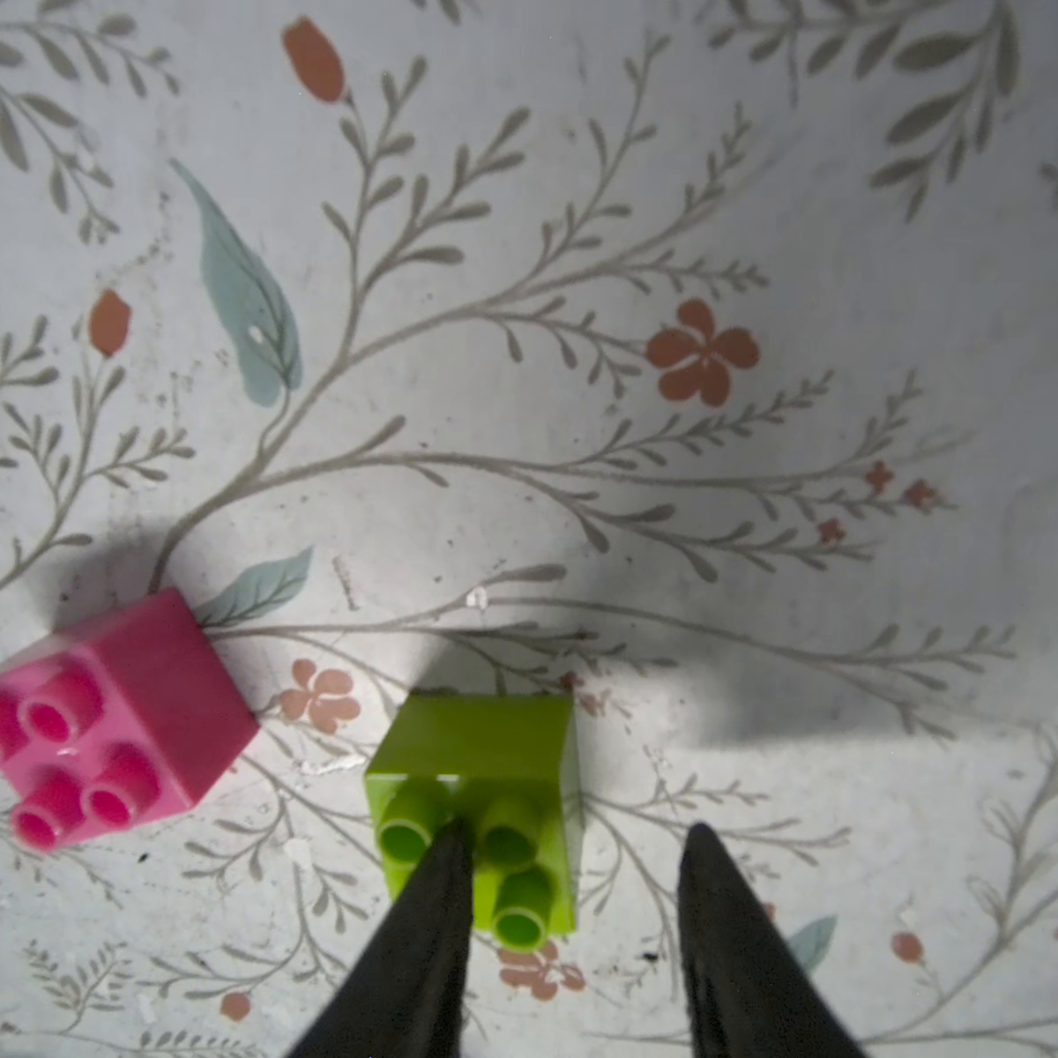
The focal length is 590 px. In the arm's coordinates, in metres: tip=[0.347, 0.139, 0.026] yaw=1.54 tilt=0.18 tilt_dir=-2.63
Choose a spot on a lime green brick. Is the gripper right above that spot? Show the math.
Lime green brick: pixel (474, 755)
Where the gripper would land: (591, 810)
Error right in the picture ~ -0.018 m
Error up in the picture ~ 0.012 m
Picture right, in the arm's axes = (cos(yaw), sin(yaw)) = (cos(1.54), sin(1.54)) = (0.031, 1.000)
Picture up, in the arm's axes = (-sin(yaw), cos(yaw)) = (-1.000, 0.031)
Move = error right * picture right + error up * picture up = -0.018 * (0.031, 1.000) + 0.012 * (-1.000, 0.031) = (-0.013, -0.018) m
Goal = tip + move = (0.347, 0.139) + (-0.013, -0.018) = (0.334, 0.121) m
Length of the move = sqrt((-0.013)**2 + (-0.018)**2) = 0.022 m
Lined up (within 0.02 m)? 0.022 >= 0.02, so no
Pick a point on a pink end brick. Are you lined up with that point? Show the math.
Pink end brick: pixel (109, 721)
Where the gripper would land: (591, 810)
Error right in the picture ~ -0.078 m
Error up in the picture ~ 0.018 m
Picture right, in the arm's axes = (cos(yaw), sin(yaw)) = (cos(1.54), sin(1.54)) = (0.031, 1.000)
Picture up, in the arm's axes = (-sin(yaw), cos(yaw)) = (-1.000, 0.031)
Move = error right * picture right + error up * picture up = -0.078 * (0.031, 1.000) + 0.018 * (-1.000, 0.031) = (-0.020, -0.077) m
Goal = tip + move = (0.347, 0.139) + (-0.020, -0.077) = (0.327, 0.062) m
Length of the move = sqrt((-0.020)**2 + (-0.077)**2) = 0.080 m
Lined up (within 0.02 m)? 0.080 >= 0.02, so no
